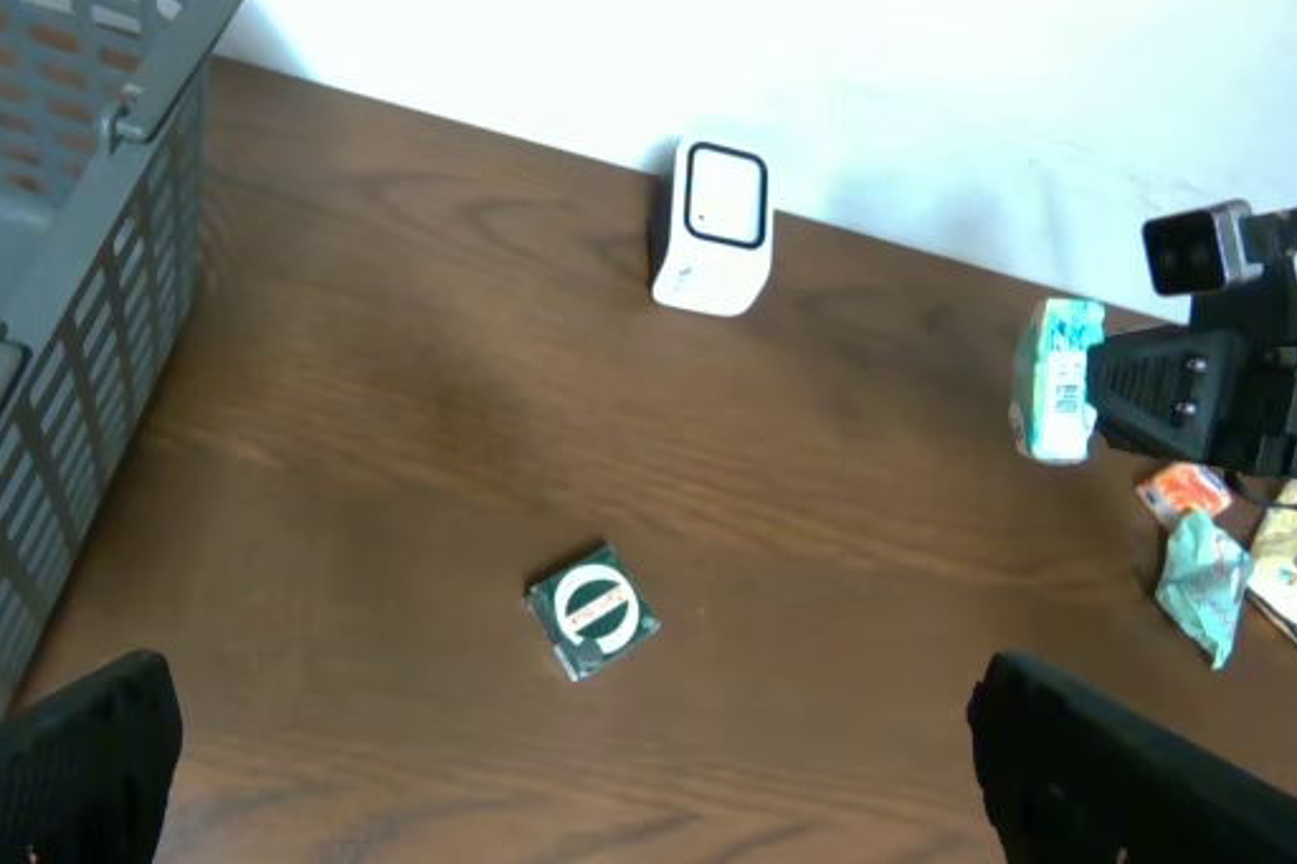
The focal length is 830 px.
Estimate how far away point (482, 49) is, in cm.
66.3
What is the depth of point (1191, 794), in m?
0.062
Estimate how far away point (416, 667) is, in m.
0.496
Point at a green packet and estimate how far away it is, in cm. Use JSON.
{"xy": [1050, 411], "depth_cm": 38.4}
